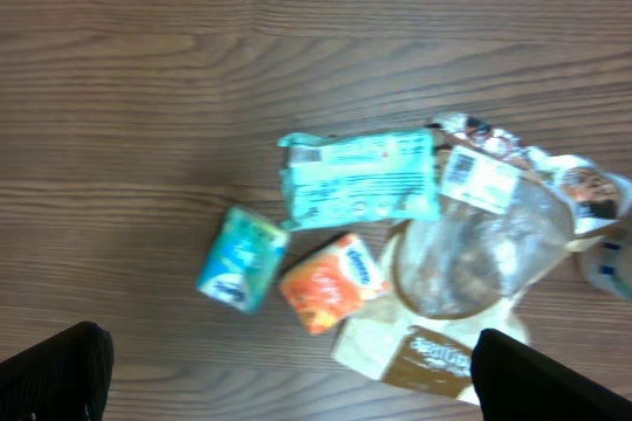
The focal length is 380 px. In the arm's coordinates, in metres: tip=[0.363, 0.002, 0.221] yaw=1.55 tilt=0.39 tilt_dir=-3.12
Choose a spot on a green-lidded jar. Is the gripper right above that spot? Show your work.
Green-lidded jar: at (620, 263)
Spot straight below the gripper: (290, 237)
Gap right in the picture ≈ 0.238 m
Gap up in the picture ≈ -0.012 m
Picture right, in the arm's axes = (cos(yaw), sin(yaw)) = (cos(1.55), sin(1.55)) = (0.021, 1.000)
Picture up, in the arm's axes = (-sin(yaw), cos(yaw)) = (-1.000, 0.021)
Move = gap right × picture right + gap up × picture up = 0.238 × (0.021, 1.000) + (-0.012) × (-1.000, 0.021) = (0.017, 0.238) m
New position = tip + move = (0.363, 0.002) + (0.017, 0.238) = (0.380, 0.240) m
Distance to move = √(0.017² + 0.238²) = 0.239 m
Lined up (within 0.02 m)? 0.239 ≥ 0.02, so no
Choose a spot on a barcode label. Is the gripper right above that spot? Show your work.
Barcode label: at (480, 179)
Spot straight below the gripper: (290, 237)
Gap right in the picture ≈ 0.140 m
Gap up in the picture ≈ 0.047 m
Picture right, in the arm's axes = (cos(yaw), sin(yaw)) = (cos(1.55), sin(1.55)) = (0.021, 1.000)
Picture up, in the arm's axes = (-sin(yaw), cos(yaw)) = (-1.000, 0.021)
Move = gap right × picture right + gap up × picture up = 0.140 × (0.021, 1.000) + 0.047 × (-1.000, 0.021) = (-0.044, 0.141) m
New position = tip + move = (0.363, 0.002) + (-0.044, 0.141) = (0.319, 0.143) m
Distance to move = √((-0.044)² + 0.141²) = 0.148 m
Lined up (within 0.02 m)? 0.148 ≥ 0.02, so no
